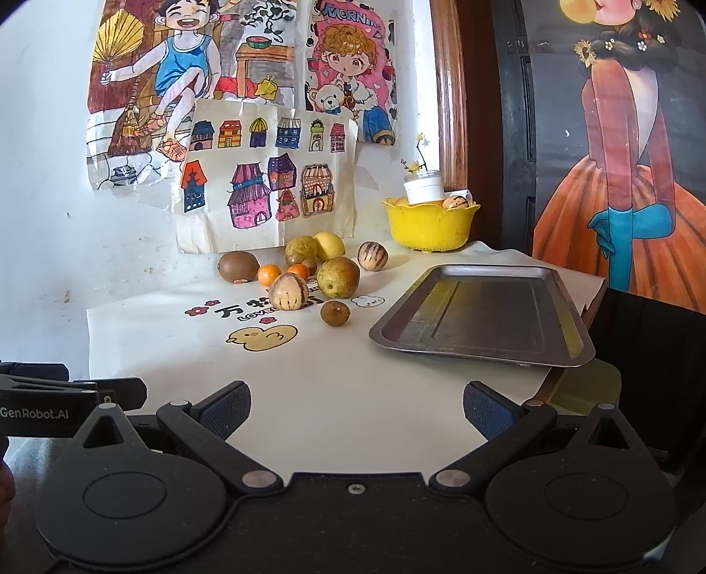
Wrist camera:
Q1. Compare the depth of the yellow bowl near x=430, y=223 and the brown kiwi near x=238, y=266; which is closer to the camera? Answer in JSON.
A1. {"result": "brown kiwi"}

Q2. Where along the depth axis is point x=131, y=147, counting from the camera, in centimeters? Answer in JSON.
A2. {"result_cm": 36.1}

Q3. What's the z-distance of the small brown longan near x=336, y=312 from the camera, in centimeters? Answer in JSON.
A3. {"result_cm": 33.1}

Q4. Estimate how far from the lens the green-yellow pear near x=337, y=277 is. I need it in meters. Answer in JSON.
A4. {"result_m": 0.389}

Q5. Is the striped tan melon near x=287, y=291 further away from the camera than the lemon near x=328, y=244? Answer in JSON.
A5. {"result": false}

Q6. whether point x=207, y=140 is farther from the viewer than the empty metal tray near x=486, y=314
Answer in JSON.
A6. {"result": true}

